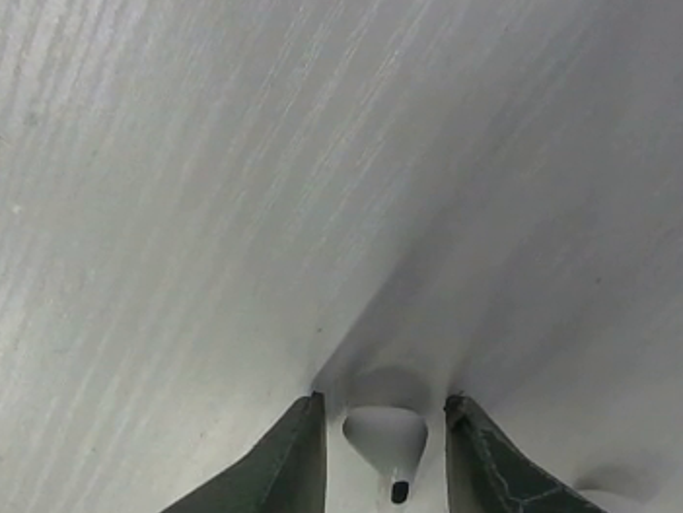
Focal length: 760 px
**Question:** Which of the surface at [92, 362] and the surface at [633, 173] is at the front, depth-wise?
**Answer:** The surface at [633, 173]

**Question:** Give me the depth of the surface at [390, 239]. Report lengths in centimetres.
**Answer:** Approx. 13.0 centimeters

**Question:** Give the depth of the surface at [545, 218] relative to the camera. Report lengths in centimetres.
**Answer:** Approx. 12.4 centimeters

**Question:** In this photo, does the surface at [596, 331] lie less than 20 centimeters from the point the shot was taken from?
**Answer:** Yep

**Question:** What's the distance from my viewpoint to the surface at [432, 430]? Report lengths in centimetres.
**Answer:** Approx. 15.0 centimeters

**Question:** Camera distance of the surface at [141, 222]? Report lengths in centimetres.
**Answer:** Approx. 13.3 centimeters

